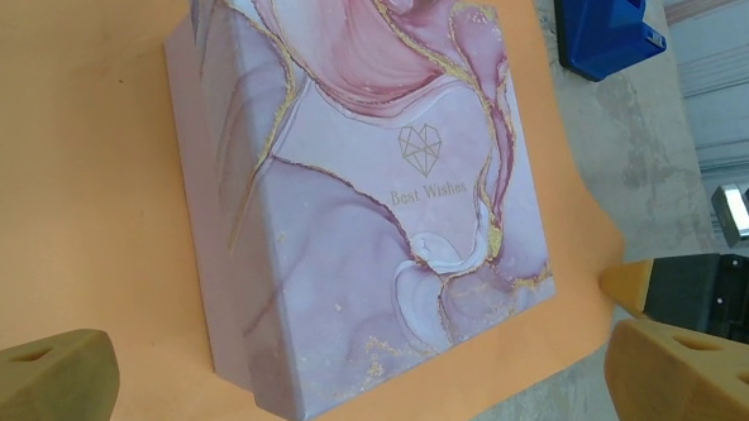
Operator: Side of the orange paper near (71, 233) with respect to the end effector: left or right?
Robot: left
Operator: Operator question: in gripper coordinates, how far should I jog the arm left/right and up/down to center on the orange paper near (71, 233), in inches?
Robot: left 4.1 in / down 1.1 in
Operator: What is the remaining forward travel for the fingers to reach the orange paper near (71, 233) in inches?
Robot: 3.2 in
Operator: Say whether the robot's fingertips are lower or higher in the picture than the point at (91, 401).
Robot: higher
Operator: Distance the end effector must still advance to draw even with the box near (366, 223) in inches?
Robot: 3.2 in
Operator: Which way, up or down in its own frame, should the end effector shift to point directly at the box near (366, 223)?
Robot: down
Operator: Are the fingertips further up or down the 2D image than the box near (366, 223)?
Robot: down
